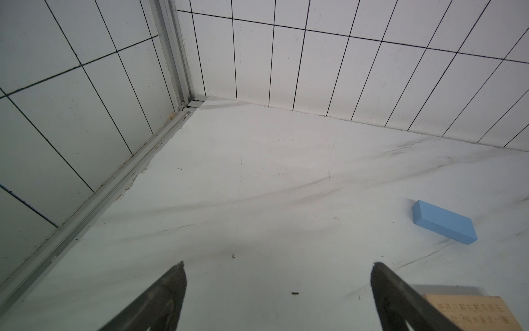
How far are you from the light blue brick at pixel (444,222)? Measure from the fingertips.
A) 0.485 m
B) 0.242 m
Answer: B
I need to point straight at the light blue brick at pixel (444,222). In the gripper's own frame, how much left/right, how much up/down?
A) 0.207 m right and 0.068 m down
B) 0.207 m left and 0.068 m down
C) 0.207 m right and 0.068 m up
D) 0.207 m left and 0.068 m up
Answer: A
